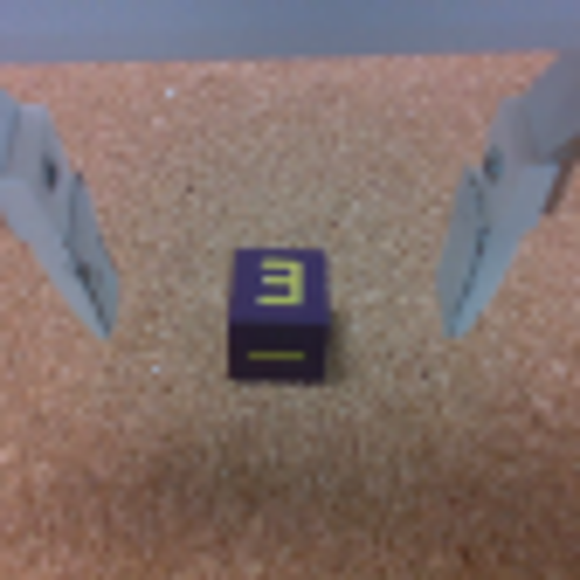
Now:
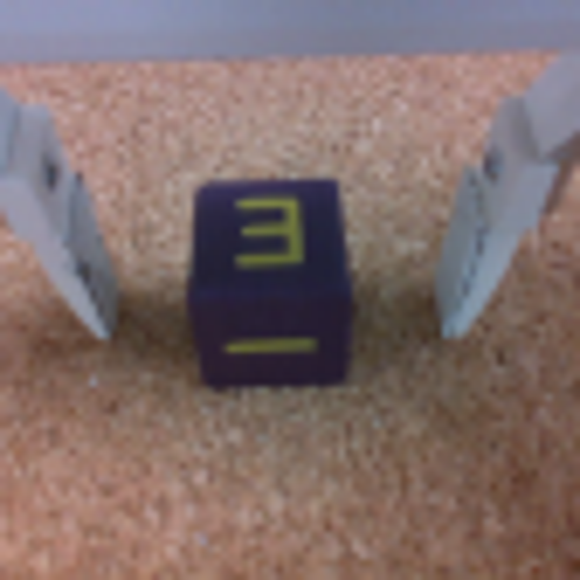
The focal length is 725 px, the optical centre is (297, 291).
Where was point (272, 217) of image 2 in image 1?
[281, 273]
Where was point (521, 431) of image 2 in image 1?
[432, 418]
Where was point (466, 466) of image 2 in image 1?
[394, 438]
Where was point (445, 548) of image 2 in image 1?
[376, 485]
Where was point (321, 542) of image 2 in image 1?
[300, 477]
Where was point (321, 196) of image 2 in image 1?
[313, 261]
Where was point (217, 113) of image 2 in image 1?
[243, 187]
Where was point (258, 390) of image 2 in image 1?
[265, 383]
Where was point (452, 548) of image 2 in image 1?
[380, 485]
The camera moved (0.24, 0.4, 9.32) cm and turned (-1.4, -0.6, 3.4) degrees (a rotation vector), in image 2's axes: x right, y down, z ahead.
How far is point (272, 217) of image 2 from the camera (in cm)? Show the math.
Match in image 1: (281, 273)
Lens distortion: small
With the camera's turn undone = (281, 273) rotated by (1.4, 0.6, -3.4) degrees = (287, 256)
Disparity in y = 256 - 217 = 39 px
Pixels from centre = 256 - 291 = -35 px
Depth = (focal length * move down - pixels from centre * move ahead) / disparity = (725 * 0.4 - (-35) * 9.32) / 39 = (290 - (-326.2)) / 39 = 616.2 / 39 = 15.8 cm
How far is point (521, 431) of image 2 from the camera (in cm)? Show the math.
Match in image 1: (432, 418)
Lens distortion: small
With the camera's turn undone = (432, 418) rotated by (1.4, 0.6, -3.4) degrees = (446, 392)
Disparity in x = 446 - 521 = -75 px
Pixels from centre = 446 - 297 = 149 px
Depth = (focal length * move right - pixels from centre * move ahead) / disparity = (725 * 0.24 - 149 * 9.32) / (-75) = (174 - 1388.68) / (-75) = -1214.68 / (-75) = 16.2 cm
